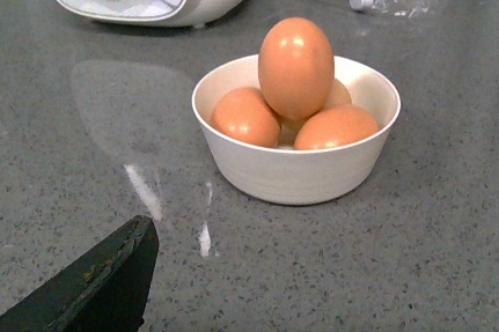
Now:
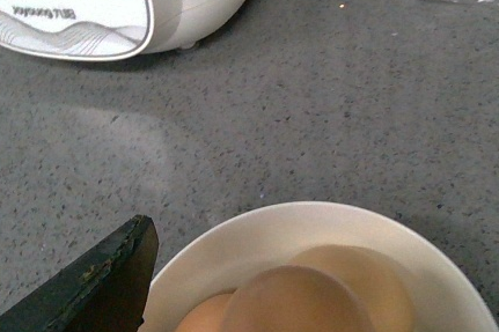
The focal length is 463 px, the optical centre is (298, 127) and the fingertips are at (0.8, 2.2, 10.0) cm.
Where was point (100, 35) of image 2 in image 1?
[148, 1]
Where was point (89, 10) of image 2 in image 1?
out of view
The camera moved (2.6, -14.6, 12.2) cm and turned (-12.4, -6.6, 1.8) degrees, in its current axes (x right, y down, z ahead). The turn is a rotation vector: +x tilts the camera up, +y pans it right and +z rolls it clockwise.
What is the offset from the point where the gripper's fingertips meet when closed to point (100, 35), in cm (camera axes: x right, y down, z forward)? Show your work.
Same point in image 1: (148, 1)
Lens distortion: small
Corrected for the turn = (148, 1) rotated by (12.4, 6.6, -1.8) degrees = (189, -105)
Shift in y = -105 - 35 = -140 px
Pixels from centre = -105 - 127 = -232 px
Depth = (focal length × move down - pixels from centre × move ahead) / shift = (463 × (-14.6) - (-232) × 12.2) / (-140) = (-6759.8 - (-2830.4)) / (-140) = -3929.4 / (-140) = 28.1 cm
Right of the camera = (x - centre x) × depth / focal length = (100 - 298) × 28.1 / 463 = -12.0 cm
Down from the camera = (y - centre y) × depth / focal length = (35 - 127) × 28.1 / 463 = -5.6 cm
From the fingertips = (right, down, depth) - fingertips = (-12.0, -5.6, 28.1) - (0.8, 2.2, 10.0) = (-12.8, -7.8, 18.1) cm
Between the fingers? no
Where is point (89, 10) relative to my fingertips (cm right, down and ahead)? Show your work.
Same point in image 1: out of view, so can't triangulate
Estimated depth ≈ 26.9 cm
Right of the camera = (x - centre x) × depth / focal length = (89 - 298) × 26.9 / 463 = -12.1 cm
Down from the camera = (y - centre y) × depth / focal length = (10 - 127) × 26.9 / 463 = -6.8 cm
From the fingertips = (right, down, depth) - fingertips = (-12.1, -6.8, 26.9) - (0.8, 2.2, 10.0) = (-12.9, -9.0, 16.9) cm
Between the fingers? no
